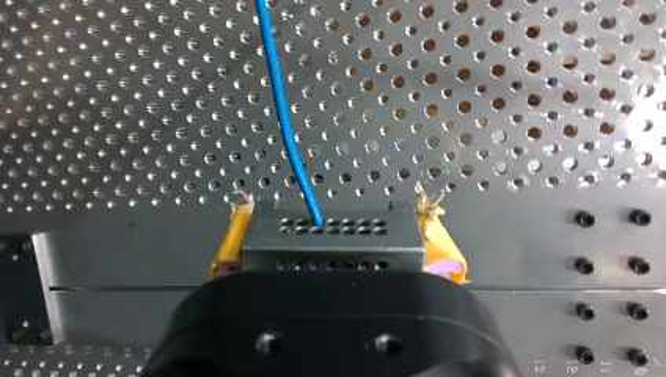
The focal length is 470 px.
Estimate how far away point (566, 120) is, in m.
0.30
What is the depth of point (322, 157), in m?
0.35
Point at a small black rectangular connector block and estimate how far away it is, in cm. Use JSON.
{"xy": [25, 327], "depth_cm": 43.2}
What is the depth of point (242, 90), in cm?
35.1
